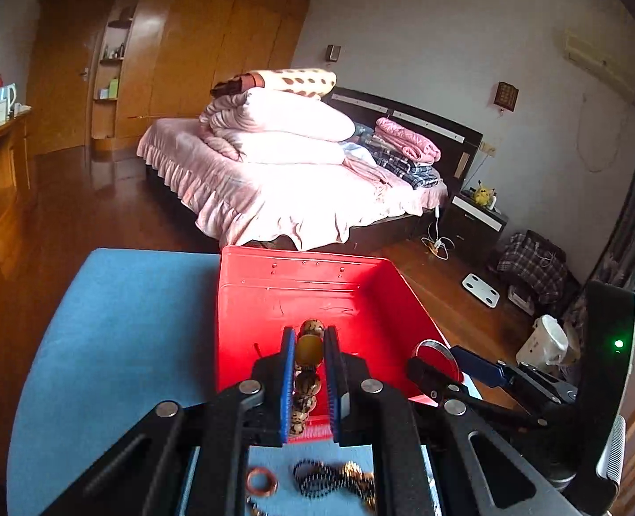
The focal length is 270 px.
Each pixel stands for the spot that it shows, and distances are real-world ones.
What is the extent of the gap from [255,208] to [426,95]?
7.507 feet

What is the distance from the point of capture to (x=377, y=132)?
5.715 ft

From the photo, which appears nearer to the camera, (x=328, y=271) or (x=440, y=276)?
(x=328, y=271)

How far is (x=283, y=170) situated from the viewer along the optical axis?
108.5 cm

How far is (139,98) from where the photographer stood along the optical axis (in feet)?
7.021

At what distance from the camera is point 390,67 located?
2.295 metres

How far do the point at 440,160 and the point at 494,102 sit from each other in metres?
0.803

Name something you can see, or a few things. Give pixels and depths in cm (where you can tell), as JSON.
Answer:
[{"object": "bangle", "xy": [435, 352]}, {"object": "red ring", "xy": [261, 482]}, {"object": "open red tin box", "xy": [305, 290], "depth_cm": 40.3}, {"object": "brown wooden bead bracelet", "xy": [308, 352]}]

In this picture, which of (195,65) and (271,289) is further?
(195,65)

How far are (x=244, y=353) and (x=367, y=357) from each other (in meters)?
0.154

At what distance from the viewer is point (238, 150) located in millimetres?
1009

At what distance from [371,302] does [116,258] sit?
1.344 feet

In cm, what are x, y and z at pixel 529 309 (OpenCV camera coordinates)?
(163.4, 38.1, 159.6)

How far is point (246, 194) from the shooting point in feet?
2.966

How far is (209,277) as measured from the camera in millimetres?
370

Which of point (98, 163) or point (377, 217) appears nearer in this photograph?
point (377, 217)

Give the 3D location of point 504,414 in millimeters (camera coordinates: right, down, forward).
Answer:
(101, 82, 101)

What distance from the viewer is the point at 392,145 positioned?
5.487 feet
